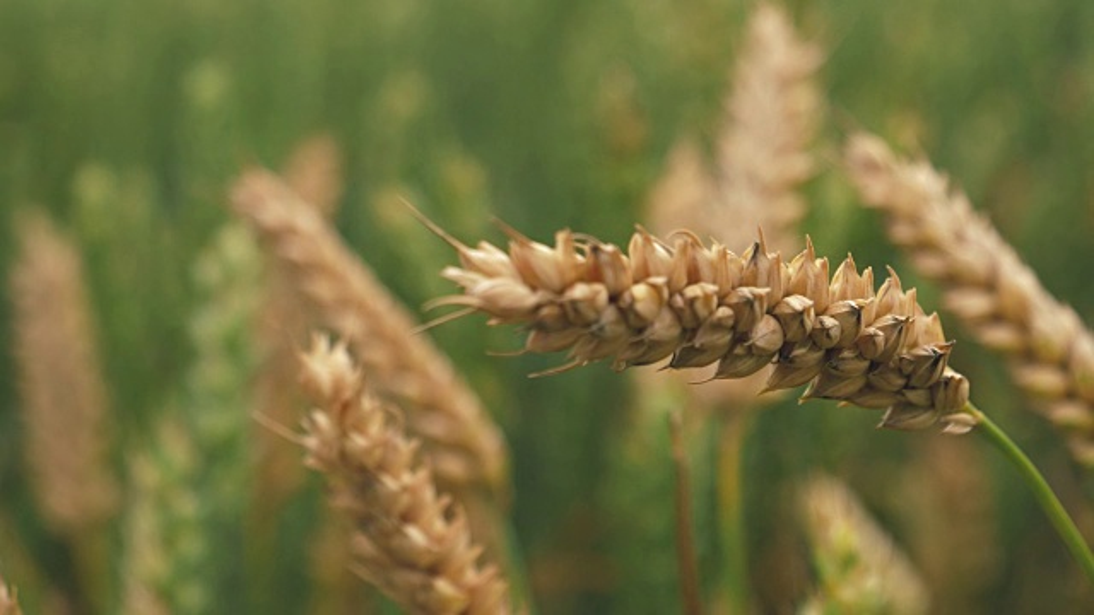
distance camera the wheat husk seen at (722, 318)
Around 284 mm.

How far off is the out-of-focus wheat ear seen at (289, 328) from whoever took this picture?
Around 552 mm.

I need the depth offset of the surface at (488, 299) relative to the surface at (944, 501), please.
Around -257 mm.

